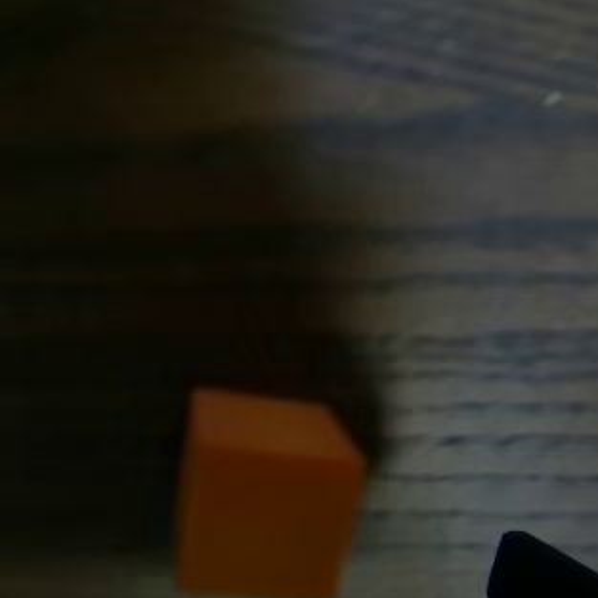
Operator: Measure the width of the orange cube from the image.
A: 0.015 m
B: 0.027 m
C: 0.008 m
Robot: B
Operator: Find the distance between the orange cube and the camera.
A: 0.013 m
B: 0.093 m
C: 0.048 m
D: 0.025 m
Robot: B
